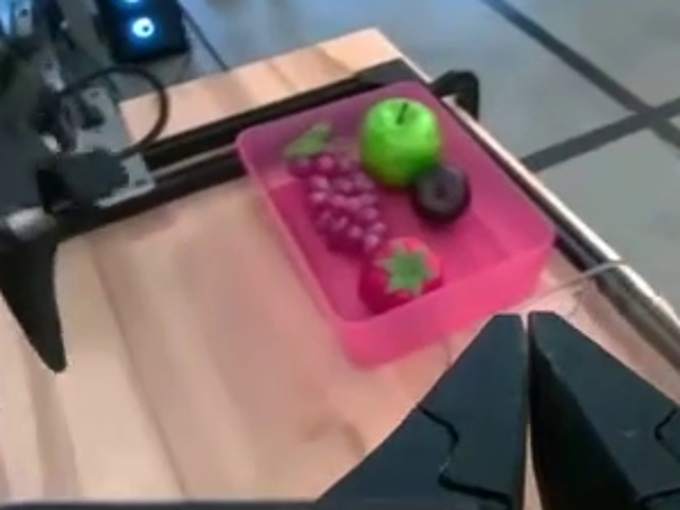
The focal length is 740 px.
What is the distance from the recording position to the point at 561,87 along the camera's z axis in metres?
2.241

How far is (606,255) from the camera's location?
60.4cm

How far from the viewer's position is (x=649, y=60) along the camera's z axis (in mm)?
2297

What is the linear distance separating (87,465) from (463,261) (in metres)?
0.319

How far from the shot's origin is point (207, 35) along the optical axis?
265.2 cm

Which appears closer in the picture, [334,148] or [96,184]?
[96,184]

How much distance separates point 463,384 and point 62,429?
0.542 metres

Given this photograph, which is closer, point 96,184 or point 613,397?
point 613,397

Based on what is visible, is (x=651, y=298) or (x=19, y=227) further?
(x=651, y=298)

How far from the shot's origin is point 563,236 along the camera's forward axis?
0.627 meters

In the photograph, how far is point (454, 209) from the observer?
2.075 feet

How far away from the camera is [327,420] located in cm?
54.6

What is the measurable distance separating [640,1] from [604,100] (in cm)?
68.9

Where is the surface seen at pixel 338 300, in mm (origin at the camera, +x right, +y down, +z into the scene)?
(2, 36, 615)

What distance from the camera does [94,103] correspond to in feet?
2.663

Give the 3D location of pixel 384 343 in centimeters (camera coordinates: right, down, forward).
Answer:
(3.4, 6.5, 55.1)

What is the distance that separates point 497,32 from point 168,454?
226.6 cm

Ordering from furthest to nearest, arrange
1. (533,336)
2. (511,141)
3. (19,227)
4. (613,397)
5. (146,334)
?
(511,141) → (146,334) → (19,227) → (533,336) → (613,397)

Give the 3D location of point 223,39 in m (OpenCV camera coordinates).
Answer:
(-0.388, -0.741, 2.614)

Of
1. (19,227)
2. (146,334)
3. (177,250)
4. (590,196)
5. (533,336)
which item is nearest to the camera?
(533,336)

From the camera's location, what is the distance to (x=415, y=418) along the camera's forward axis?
7.4cm

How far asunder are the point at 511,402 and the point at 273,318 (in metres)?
0.548

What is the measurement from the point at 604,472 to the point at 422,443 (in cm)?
1.8
